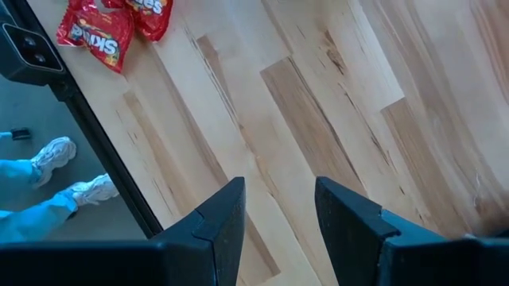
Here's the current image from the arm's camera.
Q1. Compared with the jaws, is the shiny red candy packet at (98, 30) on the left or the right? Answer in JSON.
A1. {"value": "left"}

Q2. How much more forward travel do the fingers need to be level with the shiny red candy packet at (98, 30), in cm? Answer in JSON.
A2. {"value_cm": 18.2}

